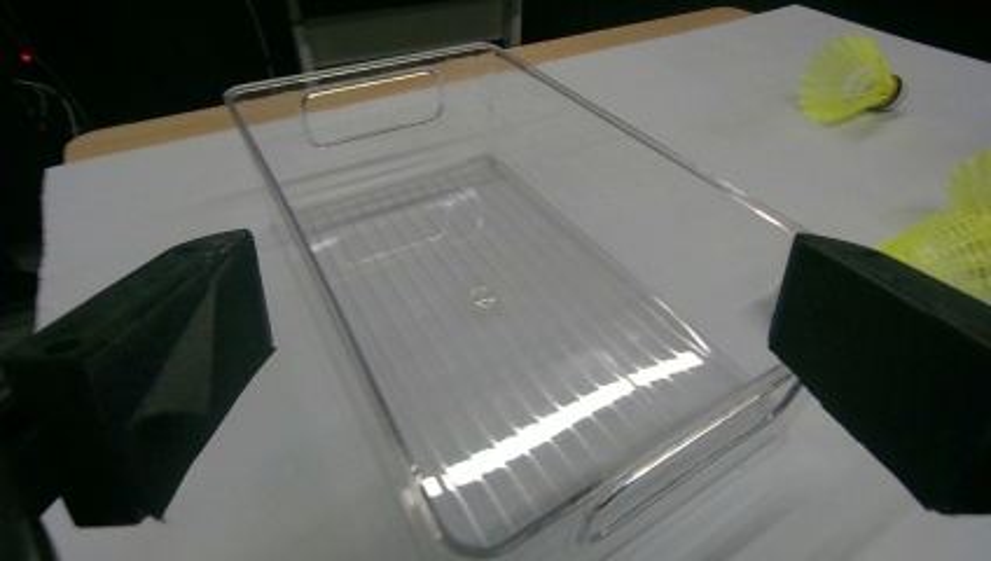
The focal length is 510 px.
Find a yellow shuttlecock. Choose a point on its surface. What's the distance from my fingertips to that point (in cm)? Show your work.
Where the fingertips would meet: at (518, 258), depth ≈ 10.8 cm
Yellow shuttlecock: at (851, 87), depth ≈ 40.2 cm
Ahead = object depth − fingertip depth = 40.2 − 10.8 = 29.4 cm
Right of the fingertips ≈ 28.0 cm
Down from the fingertips ≈ -15.0 cm
Total distance = √(ahead² + right² + down²) = √(29.4² + 28.0² + (-15.0)²) = 43.3 cm
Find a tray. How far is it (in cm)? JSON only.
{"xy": [496, 220], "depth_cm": 30.5}
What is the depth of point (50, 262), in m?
0.272
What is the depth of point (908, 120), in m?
0.421
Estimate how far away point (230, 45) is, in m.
1.406
